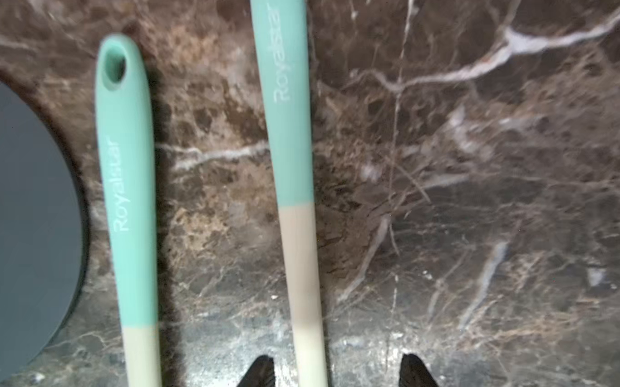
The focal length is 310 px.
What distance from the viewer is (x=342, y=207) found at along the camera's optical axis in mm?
134

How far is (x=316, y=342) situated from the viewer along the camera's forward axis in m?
0.13

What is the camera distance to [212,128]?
5.36 inches

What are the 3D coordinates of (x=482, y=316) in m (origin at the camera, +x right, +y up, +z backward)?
(0.079, -0.052, -0.133)

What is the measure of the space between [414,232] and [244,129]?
8.6 centimetres

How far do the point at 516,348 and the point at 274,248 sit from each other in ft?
0.39

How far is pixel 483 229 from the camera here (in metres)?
0.13

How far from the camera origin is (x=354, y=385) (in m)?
0.14

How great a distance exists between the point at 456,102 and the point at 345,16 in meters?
0.06

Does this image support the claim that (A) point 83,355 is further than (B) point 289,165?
Yes

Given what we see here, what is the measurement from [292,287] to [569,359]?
132 mm

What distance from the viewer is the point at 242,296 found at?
14.0 centimetres

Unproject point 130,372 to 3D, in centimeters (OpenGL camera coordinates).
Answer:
(-7.4, -6.9, -13.2)

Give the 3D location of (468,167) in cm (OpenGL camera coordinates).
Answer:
(7.0, 1.1, -12.9)

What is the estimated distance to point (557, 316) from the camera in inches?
5.12

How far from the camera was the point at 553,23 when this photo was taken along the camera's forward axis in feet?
0.40

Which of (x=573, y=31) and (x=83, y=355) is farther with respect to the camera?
(x=83, y=355)

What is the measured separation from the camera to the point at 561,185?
0.13 m

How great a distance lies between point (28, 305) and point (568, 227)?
0.24m

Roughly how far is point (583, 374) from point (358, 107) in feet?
0.51
